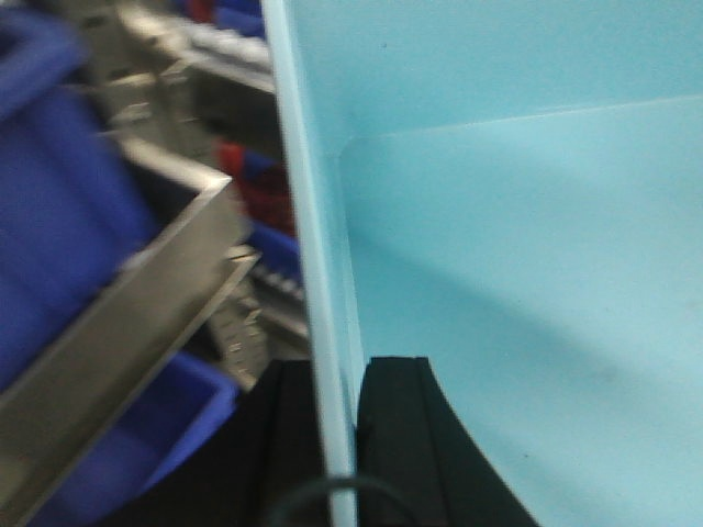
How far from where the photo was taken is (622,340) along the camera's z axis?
0.601 ft

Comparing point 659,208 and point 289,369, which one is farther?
point 659,208

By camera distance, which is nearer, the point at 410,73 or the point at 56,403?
the point at 410,73

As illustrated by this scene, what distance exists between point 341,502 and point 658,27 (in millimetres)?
202

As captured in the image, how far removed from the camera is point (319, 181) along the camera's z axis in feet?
0.402

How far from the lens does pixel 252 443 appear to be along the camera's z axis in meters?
0.077

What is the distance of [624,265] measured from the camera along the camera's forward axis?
0.192 meters

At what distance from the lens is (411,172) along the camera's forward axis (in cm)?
21.5

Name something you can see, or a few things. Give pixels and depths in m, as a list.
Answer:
- pale blue bin (527, 275): 0.195 m

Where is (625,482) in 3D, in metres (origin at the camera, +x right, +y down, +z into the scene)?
(0.086, 0.073, 0.164)

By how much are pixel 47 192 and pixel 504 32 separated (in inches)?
10.13

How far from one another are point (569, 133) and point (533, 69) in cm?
2.9

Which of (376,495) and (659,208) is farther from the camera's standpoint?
(659,208)

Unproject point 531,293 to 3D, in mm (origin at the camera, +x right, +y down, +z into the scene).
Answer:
(68, 19, 192)

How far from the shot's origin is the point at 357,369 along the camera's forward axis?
156mm

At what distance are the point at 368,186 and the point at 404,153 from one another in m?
0.021

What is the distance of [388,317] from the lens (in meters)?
0.195

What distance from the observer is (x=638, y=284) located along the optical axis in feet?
0.623
